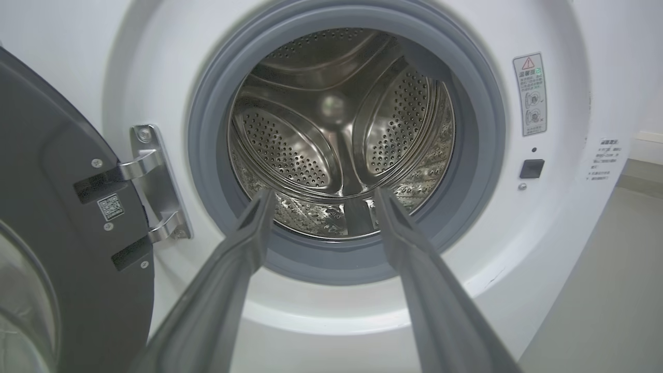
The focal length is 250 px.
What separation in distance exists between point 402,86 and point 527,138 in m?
0.400

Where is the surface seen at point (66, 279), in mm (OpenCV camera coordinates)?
(-216, 82, 198)

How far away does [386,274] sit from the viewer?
0.352 meters

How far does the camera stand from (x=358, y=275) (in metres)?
0.354

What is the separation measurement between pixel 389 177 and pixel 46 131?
0.651m

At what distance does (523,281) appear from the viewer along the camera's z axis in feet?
1.096

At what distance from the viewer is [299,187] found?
0.723 m

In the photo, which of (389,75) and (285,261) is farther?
(389,75)

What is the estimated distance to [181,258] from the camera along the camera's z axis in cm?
33.1

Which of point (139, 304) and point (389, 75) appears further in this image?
point (389, 75)

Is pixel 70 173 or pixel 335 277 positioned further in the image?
pixel 335 277

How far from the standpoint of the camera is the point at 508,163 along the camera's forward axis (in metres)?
0.279

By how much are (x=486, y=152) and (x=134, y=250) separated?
379 mm

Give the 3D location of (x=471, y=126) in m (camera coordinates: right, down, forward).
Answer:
(0.157, -0.059, 0.282)

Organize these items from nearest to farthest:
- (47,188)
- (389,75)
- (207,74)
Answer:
(47,188), (207,74), (389,75)

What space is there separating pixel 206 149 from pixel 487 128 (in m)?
0.292

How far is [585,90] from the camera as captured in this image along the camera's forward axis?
0.227 metres

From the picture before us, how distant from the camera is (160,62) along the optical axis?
231mm

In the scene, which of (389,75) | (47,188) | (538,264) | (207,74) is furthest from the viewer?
(389,75)

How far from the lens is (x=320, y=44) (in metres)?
0.544

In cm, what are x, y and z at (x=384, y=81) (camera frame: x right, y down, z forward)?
(12.8, -23.4, 60.6)

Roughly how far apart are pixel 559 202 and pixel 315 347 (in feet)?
1.268

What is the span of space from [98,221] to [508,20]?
0.398 m
